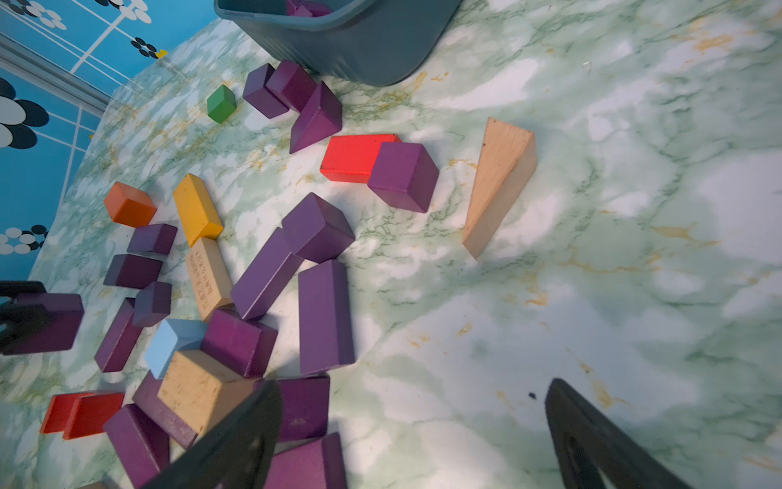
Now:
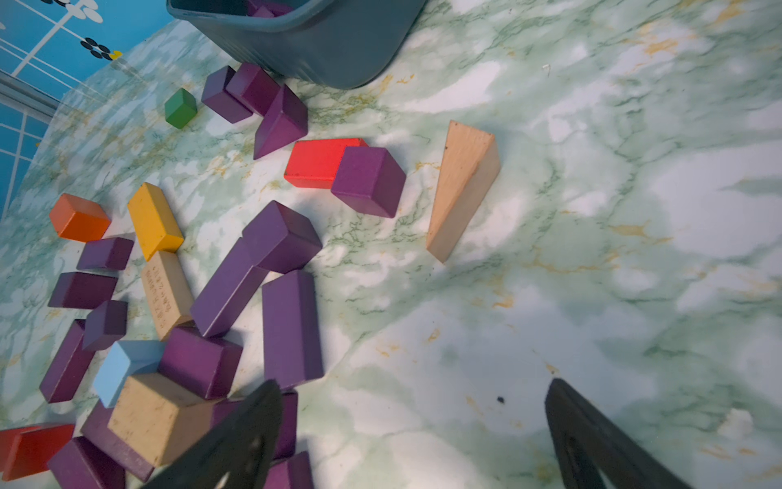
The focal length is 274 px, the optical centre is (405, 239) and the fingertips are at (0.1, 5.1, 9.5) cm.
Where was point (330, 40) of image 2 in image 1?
[370, 39]
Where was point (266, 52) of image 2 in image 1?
[305, 50]
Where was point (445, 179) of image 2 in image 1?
[483, 176]
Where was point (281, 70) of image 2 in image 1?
[318, 67]
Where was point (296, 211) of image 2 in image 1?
[331, 204]
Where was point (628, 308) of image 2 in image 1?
[670, 311]
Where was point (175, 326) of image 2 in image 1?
[217, 307]
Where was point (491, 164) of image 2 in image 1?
[528, 162]
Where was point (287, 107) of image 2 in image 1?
[324, 104]
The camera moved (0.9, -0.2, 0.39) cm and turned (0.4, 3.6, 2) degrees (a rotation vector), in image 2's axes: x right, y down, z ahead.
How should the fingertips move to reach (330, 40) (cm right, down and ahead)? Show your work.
In image 1: (370, 39)
Lens distortion: small
Without the rotation = (370, 39) rotated by (-0.4, -3.6, -2) degrees = (346, 41)
Shift in x = 346 - 330 = 16 px
Pixels from centre = 346 - 405 = -59 px
Depth = (focal length × move right - pixels from centre × move ahead) / shift = (274 × 0.9 - (-59) × 0.39) / 16 = (246.6 - (-23.01)) / 16 = 269.61 / 16 = 16.9 cm
Right of the camera ≈ -4.7 cm
Down from the camera ≈ -11.5 cm
Offset = (right, down, depth) - fingertips = (-4.7, -11.5, 16.9) - (0.1, 5.1, 9.5) = (-4.8, -16.6, 7.4) cm
Between the fingers? no
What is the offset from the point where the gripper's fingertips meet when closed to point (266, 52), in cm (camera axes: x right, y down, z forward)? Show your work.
In image 1: (305, 50)
Lens distortion: small, but non-square pixels can throw off triangulation
Depth by eye ≈ 20.9 cm
Right of the camera ≈ -10.8 cm
Down from the camera ≈ -13.4 cm
Offset = (right, down, depth) - fingertips = (-10.8, -13.4, 20.9) - (0.1, 5.1, 9.5) = (-10.9, -18.5, 11.4) cm
Between the fingers? no
